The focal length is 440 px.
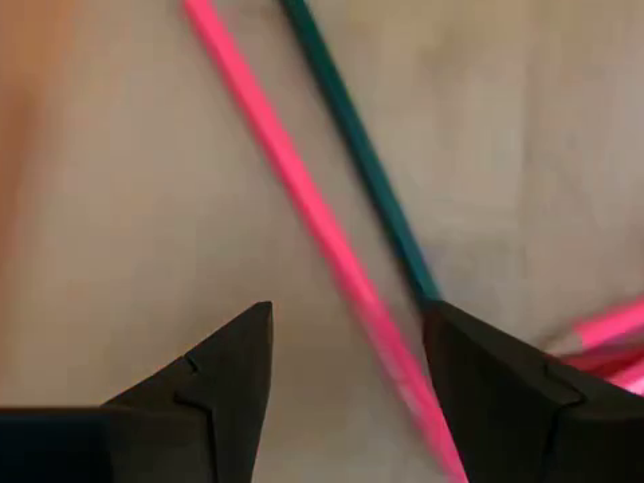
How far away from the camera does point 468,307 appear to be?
123 millimetres

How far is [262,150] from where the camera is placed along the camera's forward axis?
12.2 centimetres

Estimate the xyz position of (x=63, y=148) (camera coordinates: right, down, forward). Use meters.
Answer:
(-0.070, -0.025, 0.115)

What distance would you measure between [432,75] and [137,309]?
0.11 metres

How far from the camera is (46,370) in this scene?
107 millimetres

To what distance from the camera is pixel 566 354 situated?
0.12 metres

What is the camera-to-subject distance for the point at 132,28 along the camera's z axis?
0.398 ft

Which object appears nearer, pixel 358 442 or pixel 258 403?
pixel 258 403

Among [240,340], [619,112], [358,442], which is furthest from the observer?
[619,112]

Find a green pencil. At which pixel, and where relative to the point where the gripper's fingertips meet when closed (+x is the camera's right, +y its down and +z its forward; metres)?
[357, 149], offset (0.004, -0.045, 0.016)

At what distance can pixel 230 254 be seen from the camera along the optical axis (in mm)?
117

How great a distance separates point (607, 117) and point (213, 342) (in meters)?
0.14

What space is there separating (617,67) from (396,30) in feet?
0.23

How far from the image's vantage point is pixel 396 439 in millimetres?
116

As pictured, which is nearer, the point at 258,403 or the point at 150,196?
the point at 258,403

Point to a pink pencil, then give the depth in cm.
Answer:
(291, 189), 12.1 cm

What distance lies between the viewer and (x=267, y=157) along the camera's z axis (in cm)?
12.2

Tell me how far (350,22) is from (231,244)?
76 millimetres

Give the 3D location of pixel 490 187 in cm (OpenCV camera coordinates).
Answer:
(4.9, -1.6, 12.9)
